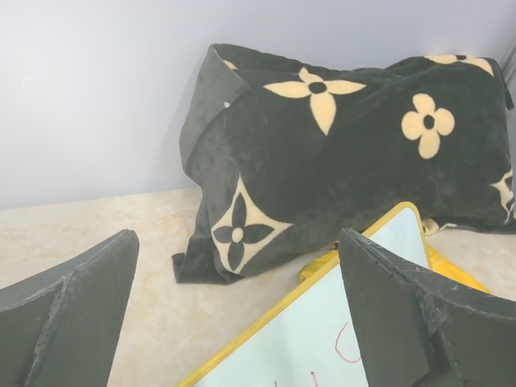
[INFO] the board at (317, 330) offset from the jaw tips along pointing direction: 21 mm
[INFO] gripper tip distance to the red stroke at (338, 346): 221 mm
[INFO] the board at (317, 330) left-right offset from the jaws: right: 69 mm
